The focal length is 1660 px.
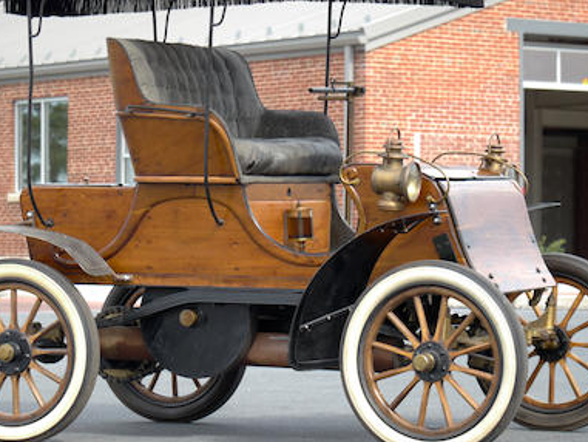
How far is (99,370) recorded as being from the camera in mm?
8387

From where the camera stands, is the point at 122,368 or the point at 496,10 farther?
the point at 496,10

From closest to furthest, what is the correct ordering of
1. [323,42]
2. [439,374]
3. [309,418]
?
[439,374]
[309,418]
[323,42]

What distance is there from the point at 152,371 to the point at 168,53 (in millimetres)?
1651

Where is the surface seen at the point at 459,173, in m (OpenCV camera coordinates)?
(0.79, -0.22, 7.95)

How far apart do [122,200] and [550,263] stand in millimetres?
2196

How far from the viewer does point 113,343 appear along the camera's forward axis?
8.37 meters

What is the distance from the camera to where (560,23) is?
81.3 ft

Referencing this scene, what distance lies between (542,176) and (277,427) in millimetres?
24890

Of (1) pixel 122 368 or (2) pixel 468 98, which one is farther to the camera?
(2) pixel 468 98

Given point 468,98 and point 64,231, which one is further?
point 468,98

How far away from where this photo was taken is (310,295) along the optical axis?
25.3 ft

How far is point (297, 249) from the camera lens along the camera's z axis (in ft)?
26.2

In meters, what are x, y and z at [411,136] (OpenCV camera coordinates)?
(1.67, -1.20, 23.67)

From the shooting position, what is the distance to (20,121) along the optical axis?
2940 cm

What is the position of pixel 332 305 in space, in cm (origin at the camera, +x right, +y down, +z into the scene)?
(18, 40, 780)

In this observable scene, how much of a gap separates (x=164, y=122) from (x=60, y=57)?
817 inches

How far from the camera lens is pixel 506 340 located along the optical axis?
7049mm

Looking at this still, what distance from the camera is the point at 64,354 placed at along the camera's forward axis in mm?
8043

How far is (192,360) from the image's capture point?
8.01 meters

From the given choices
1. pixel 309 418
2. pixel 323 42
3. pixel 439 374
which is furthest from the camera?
pixel 323 42

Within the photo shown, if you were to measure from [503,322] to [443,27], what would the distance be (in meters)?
17.2

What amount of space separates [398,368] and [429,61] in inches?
660
